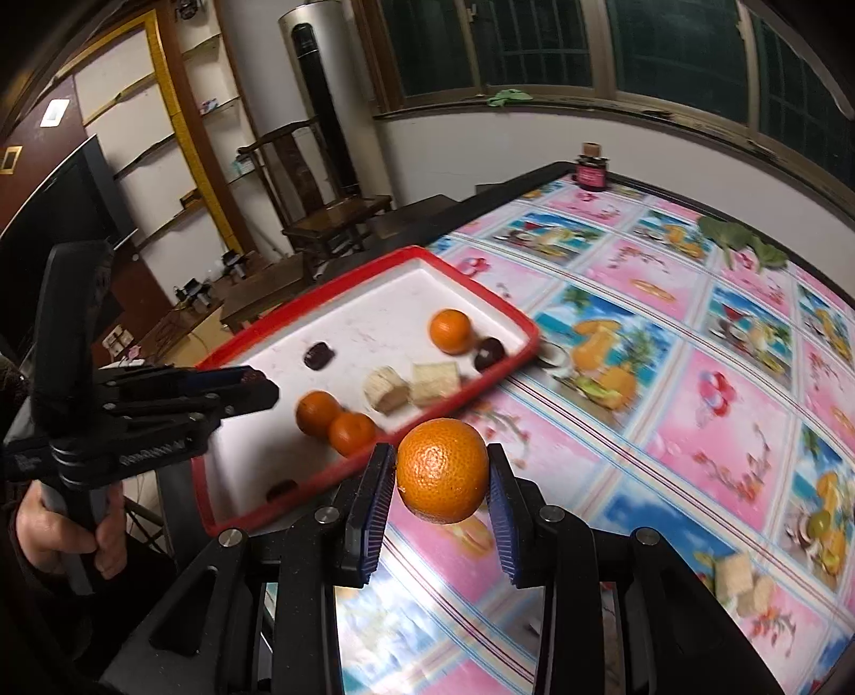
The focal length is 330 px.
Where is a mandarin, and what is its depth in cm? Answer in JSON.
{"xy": [442, 471], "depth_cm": 10.2}
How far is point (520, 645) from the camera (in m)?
0.130
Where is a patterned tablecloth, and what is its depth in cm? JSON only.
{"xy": [695, 375], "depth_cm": 21.8}
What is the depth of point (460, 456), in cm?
10.5
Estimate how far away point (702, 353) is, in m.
0.229
